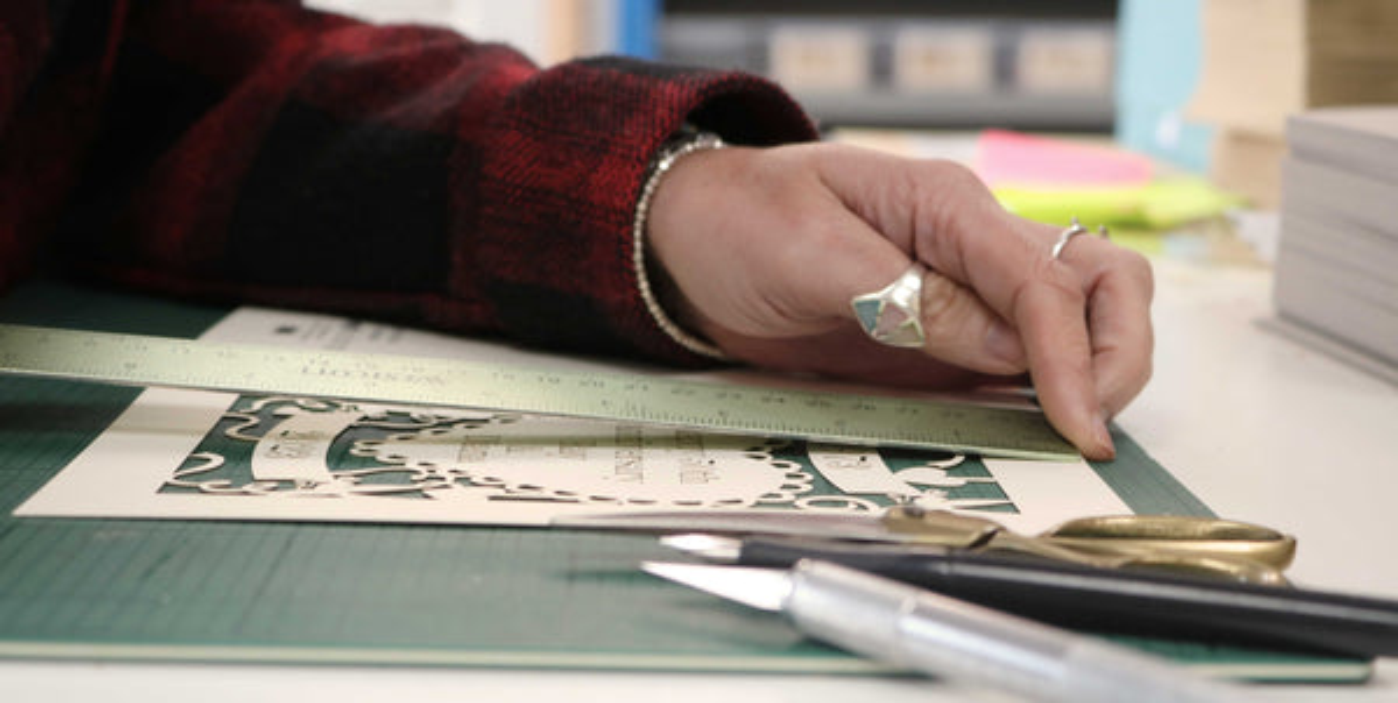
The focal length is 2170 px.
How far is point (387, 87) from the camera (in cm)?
61.9
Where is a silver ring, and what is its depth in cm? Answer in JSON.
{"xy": [895, 310], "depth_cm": 50.8}
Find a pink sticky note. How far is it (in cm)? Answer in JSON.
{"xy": [1056, 161], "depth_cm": 94.8}
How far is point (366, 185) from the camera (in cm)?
60.0
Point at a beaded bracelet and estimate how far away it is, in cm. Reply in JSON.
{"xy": [639, 238], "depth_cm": 54.0}
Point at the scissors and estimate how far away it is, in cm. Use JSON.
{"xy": [986, 534], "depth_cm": 40.5}
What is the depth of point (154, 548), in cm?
41.7
